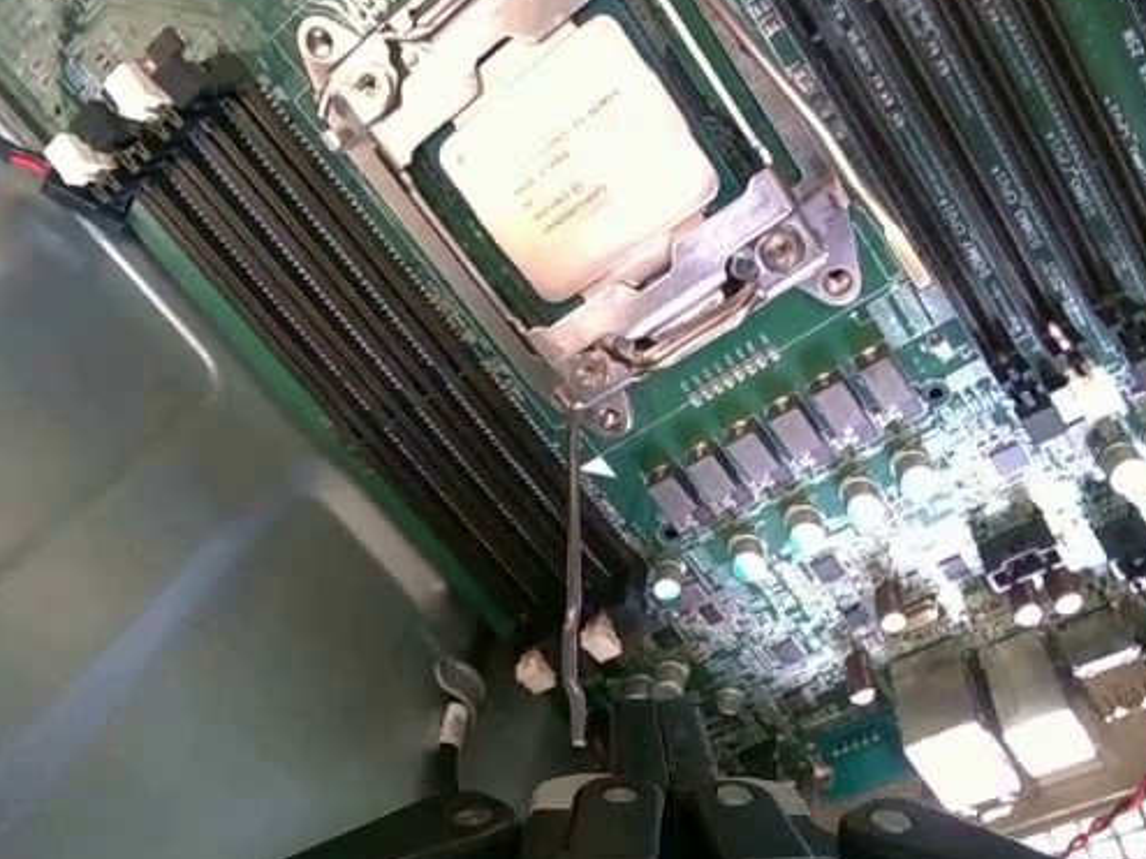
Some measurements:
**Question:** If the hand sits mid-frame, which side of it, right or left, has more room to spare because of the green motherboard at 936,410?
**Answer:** left

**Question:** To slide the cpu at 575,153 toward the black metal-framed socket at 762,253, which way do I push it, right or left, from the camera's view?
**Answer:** right

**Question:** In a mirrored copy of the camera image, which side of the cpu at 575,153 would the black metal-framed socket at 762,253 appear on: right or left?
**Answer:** left

